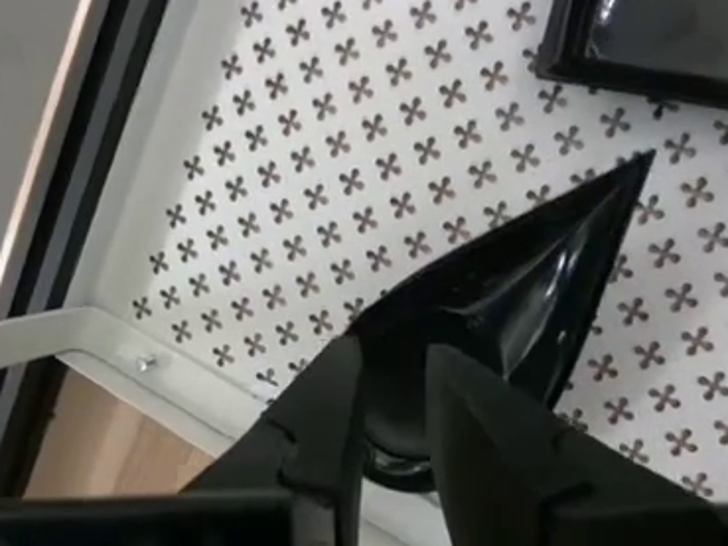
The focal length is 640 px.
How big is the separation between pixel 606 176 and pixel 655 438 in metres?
0.067

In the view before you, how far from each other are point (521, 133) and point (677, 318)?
0.059 m

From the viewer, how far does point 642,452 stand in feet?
0.533

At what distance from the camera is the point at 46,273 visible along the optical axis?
19.5 cm

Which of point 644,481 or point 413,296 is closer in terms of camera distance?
point 644,481

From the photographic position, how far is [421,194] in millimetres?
172

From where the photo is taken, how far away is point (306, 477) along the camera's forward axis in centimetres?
6.2

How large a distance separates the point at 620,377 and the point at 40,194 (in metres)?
0.175

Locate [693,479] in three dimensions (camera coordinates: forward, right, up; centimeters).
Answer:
(16.0, 8.0, -5.1)

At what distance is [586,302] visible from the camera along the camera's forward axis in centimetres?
14.6

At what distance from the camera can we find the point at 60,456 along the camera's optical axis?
22.1 cm

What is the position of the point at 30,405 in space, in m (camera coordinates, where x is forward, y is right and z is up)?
(0.212, -0.113, -0.045)

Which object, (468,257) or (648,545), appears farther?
(468,257)

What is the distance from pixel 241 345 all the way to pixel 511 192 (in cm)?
9.1

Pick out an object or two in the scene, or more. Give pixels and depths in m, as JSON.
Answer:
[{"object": "dark teardrop plate", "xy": [523, 292], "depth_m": 0.145}]

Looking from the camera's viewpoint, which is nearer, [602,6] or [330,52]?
[602,6]

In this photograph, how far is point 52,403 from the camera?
218 millimetres

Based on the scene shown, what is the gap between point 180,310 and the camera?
0.649ft
